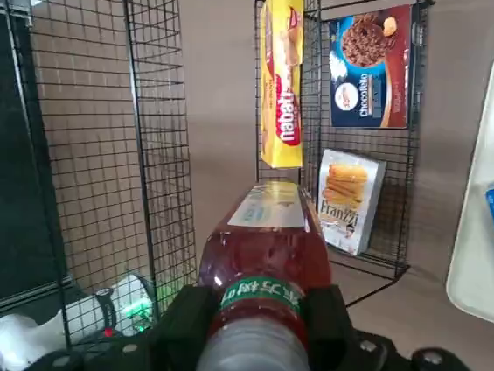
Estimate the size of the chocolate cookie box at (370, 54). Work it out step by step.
Real size ≈ 15.4 cm
Opposite edges: (370, 12), (370, 127)
Apparent size = 127 - 12 = 115 px
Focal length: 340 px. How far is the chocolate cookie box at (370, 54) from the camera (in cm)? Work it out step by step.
Distance = focal length · real size / apparent size = 340 · 15.4 / 115 = 45.5 cm
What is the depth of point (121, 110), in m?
1.02
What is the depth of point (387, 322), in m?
0.60
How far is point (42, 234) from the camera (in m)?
1.53
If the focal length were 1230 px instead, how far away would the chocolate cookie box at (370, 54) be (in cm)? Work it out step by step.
Distance = focal length · real size / apparent size = 1230 · 15.4 / 115 = 164.7 cm
